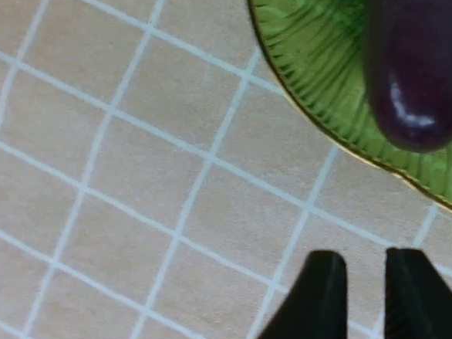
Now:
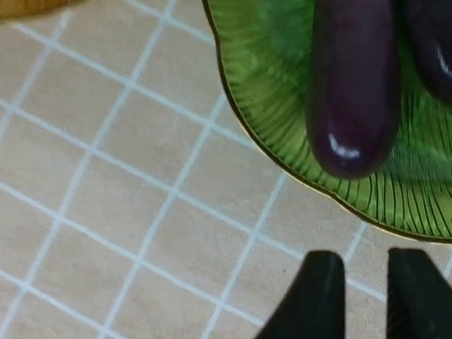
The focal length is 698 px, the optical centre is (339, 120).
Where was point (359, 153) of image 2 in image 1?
[432, 121]
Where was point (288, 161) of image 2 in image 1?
[343, 128]
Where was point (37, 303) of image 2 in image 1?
[69, 282]
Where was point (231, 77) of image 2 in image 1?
[265, 27]
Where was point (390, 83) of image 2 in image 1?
out of view
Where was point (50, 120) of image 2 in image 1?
[61, 75]
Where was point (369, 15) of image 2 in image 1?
out of view
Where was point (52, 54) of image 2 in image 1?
out of view
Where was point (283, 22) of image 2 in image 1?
out of view
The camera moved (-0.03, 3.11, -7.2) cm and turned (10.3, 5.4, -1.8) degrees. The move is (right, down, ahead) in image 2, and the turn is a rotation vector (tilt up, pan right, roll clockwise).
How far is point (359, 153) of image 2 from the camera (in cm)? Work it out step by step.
Match in image 1: (432, 121)
Lens distortion: small
With the camera's turn undone = (432, 121) rotated by (-10.3, -5.4, 1.8) degrees = (364, 249)
Disparity in y = 249 − 153 = 96 px
Pixels from centre = 249 − 120 = 129 px
Depth = (focal length × move down − pixels from centre × move ahead) ÷ disparity = (698 × 3.11 − 129 × (-7.2)) ÷ 96 = (2170.78 − (-928.8)) ÷ 96 = 3099.58 ÷ 96 = 32.3 cm
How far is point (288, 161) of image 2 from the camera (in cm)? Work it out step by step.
Match in image 1: (343, 128)
Lens distortion: small
With the camera's turn undone = (343, 128) rotated by (-10.3, -5.4, 1.8) degrees = (274, 255)
Disparity in y = 255 − 161 = 94 px
Pixels from centre = 255 − 120 = 135 px
Depth = (focal length × move down − pixels from centre × move ahead) ÷ disparity = (698 × 3.11 − 135 × (-7.2)) ÷ 94 = (2170.78 − (-972)) ÷ 94 = 3142.78 ÷ 94 = 33.4 cm
